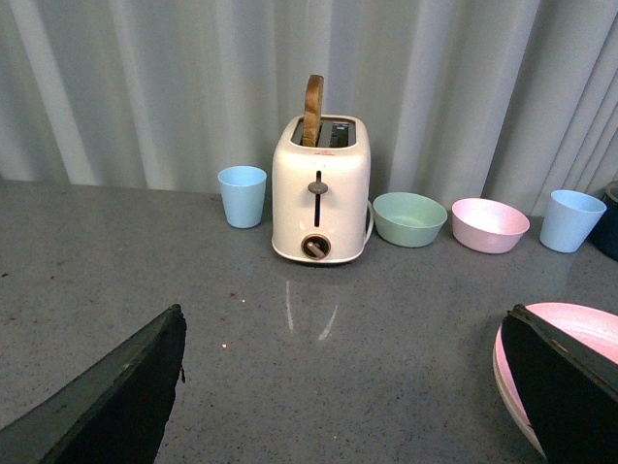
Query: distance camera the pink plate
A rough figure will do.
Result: 44 cm, roughly.
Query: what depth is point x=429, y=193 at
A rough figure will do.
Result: Maybe 74 cm.
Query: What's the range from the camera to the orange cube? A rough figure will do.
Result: There isn't an orange cube in this view.
